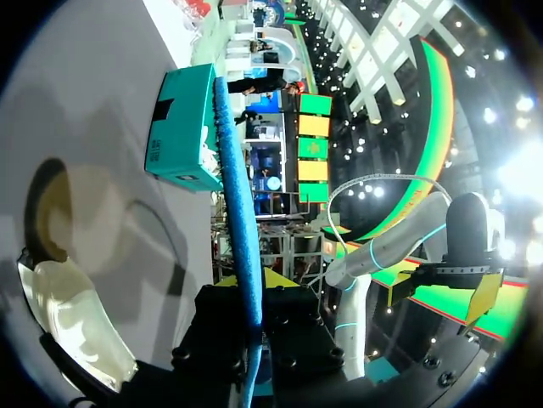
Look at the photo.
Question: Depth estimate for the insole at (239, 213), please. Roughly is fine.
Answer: 0.06 metres.

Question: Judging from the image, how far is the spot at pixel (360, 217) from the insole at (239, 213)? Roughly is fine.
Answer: 6.77 metres.

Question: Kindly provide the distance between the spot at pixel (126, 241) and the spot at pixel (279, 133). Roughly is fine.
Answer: 7.11 metres.

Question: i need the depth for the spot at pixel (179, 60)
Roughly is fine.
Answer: 1.54 metres.

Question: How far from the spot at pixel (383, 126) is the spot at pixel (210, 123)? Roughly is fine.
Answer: 6.03 metres.

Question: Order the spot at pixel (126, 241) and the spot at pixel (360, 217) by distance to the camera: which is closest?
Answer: The spot at pixel (126, 241).

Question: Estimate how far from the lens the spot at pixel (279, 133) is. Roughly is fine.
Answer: 6.75 metres.

